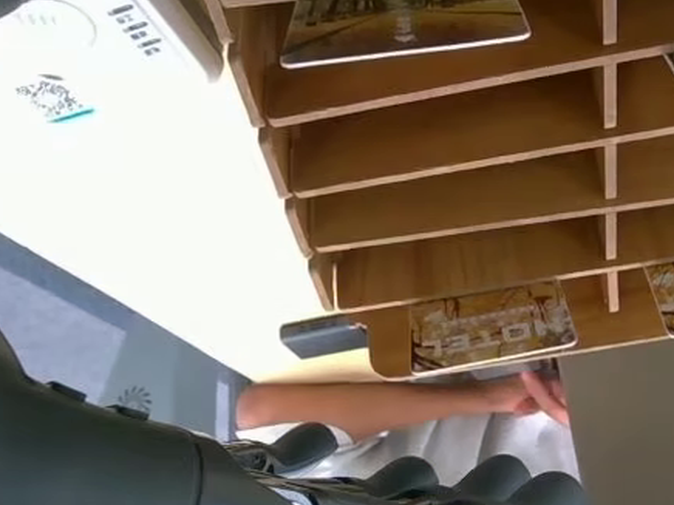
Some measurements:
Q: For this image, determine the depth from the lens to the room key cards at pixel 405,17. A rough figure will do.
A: 157 millimeters.
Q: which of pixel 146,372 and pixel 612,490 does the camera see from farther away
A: Pixel 146,372.
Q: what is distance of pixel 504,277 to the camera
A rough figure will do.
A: 231 millimeters.
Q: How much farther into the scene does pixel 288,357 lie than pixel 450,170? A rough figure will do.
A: 394 millimeters.
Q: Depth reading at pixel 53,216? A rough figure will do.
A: 386 millimeters.
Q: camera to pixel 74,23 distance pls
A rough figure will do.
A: 244 millimeters.
